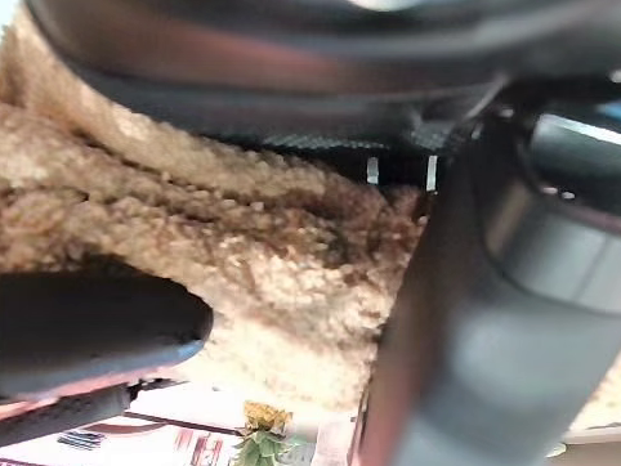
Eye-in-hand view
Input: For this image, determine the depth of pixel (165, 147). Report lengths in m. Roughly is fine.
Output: 0.08
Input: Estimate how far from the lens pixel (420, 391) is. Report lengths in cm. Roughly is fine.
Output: 7
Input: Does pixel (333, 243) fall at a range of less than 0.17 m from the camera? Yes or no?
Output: Yes
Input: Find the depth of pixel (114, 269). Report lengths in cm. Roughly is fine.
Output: 8
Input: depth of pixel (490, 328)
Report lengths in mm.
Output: 57
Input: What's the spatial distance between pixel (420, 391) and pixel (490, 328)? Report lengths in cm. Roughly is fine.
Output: 2
